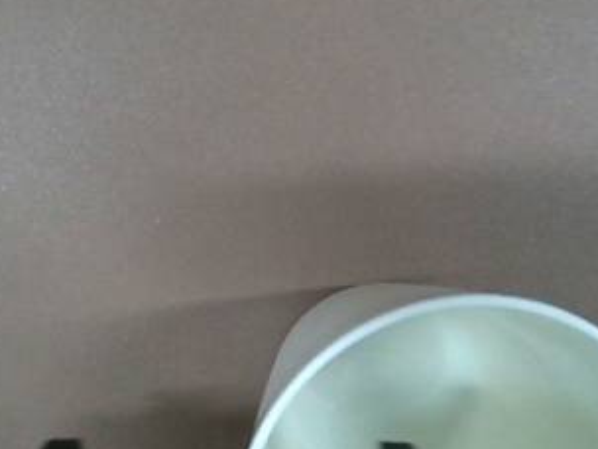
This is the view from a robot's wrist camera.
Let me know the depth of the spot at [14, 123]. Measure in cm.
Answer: 19.4 centimeters
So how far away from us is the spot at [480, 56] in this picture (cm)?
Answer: 20.3 centimeters
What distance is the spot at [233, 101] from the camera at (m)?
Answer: 0.198 meters
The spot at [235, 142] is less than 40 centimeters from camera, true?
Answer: yes
